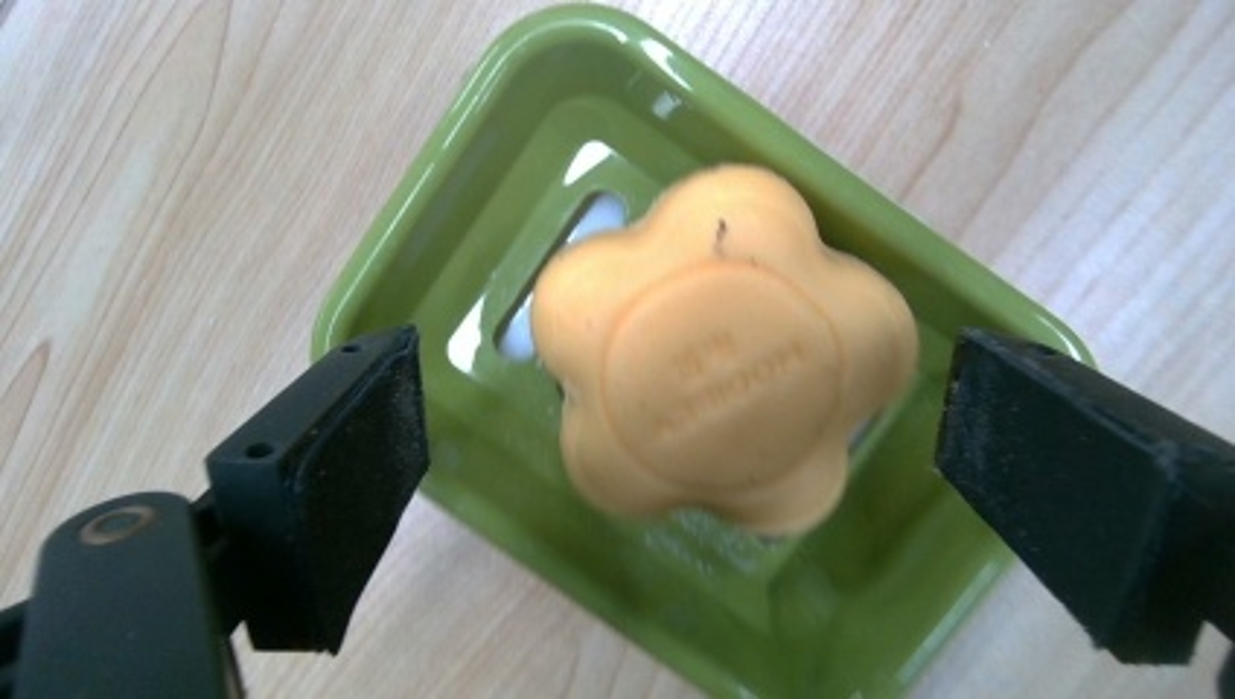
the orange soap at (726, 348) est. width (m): 0.061
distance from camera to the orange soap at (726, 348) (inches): 3.9
